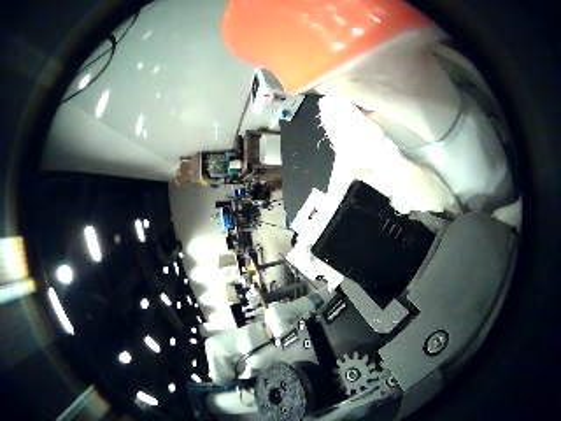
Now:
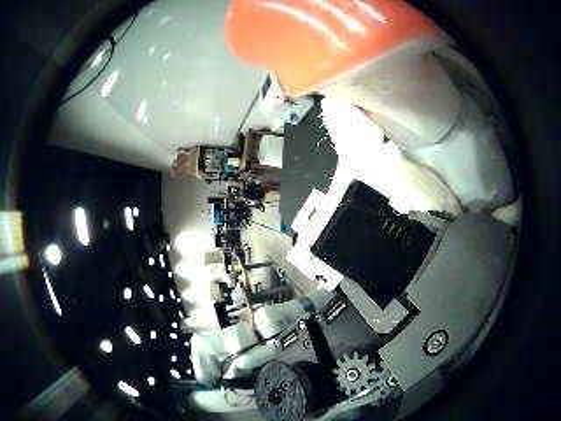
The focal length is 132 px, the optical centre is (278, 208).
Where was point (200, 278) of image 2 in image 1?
[216, 281]
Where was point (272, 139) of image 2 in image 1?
[270, 138]
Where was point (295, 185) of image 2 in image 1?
[295, 185]
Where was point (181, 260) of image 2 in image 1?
[195, 266]
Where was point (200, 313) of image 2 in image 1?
[218, 316]
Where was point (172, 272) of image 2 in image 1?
[188, 279]
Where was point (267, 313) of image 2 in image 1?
[277, 312]
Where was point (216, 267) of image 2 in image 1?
[230, 269]
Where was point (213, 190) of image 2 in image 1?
[219, 194]
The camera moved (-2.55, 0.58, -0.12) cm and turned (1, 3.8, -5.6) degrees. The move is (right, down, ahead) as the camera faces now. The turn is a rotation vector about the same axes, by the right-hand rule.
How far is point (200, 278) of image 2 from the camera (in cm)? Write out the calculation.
Same point in image 1: (216, 281)
Lens distortion: too large to triangulate
Depth ≈ 550.6 cm
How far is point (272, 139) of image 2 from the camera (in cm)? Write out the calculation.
Same point in image 1: (270, 138)
Lens distortion: small
Corrected for the turn = (270, 138) rotated by (-1, -3.8, 5.6) degrees = (268, 140)
Shift in x = 268 − 272 = -4 px, too small to triangulate
Depth ≈ 113.8 cm
